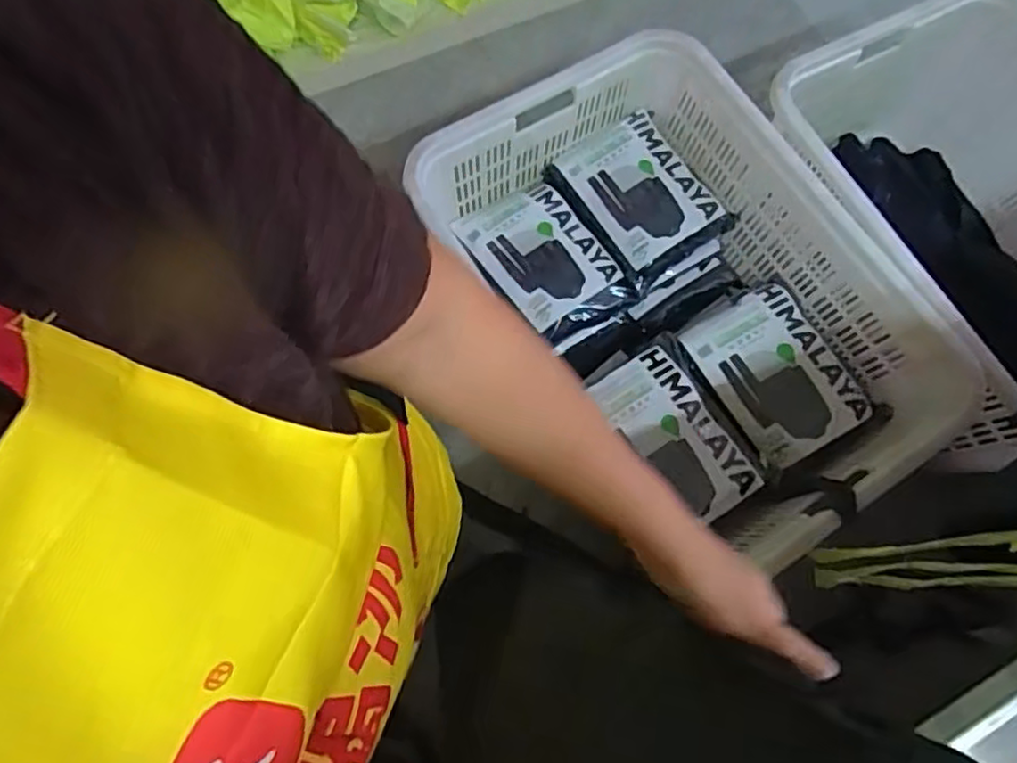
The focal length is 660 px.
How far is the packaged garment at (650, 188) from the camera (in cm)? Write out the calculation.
Opposite edges: (589, 137), (686, 256)
Actual size ≈ 28.8 cm
Size in pixels = √((686 - 589)² + (256 - 137)²) = 154 px
Depth = focal length · actual size / size in pixels = 660 · 28.8 / 154 = 123.4 cm
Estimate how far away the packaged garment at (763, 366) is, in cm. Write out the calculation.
Opposite edges: (722, 305), (824, 449)
Actual size ≈ 30.0 cm
Size in pixels = √((824 - 722)² + (449 - 305)²) = 176 px
Depth = focal length · actual size / size in pixels = 660 · 30.0 / 176 = 112.5 cm
